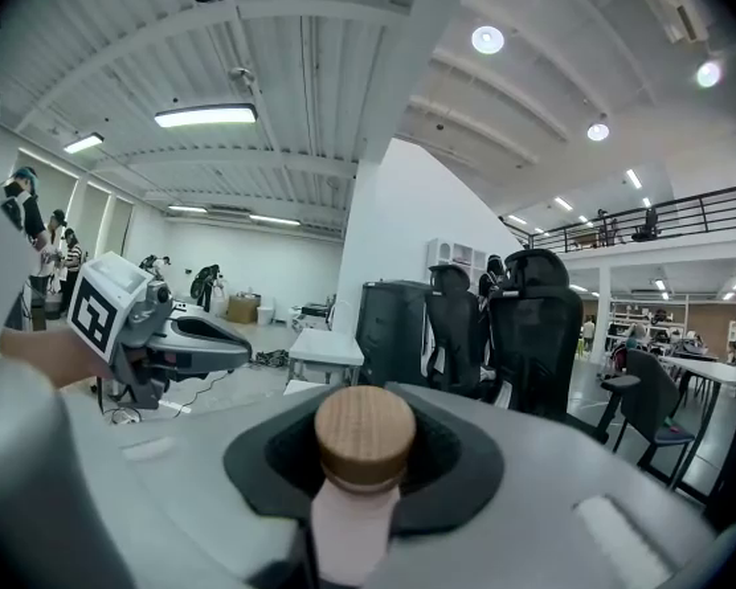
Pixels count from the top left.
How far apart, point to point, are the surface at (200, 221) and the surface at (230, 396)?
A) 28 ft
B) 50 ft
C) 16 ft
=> C
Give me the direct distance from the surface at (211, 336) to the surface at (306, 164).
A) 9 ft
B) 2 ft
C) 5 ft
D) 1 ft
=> A
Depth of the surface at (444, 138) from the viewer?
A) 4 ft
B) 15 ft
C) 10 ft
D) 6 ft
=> B
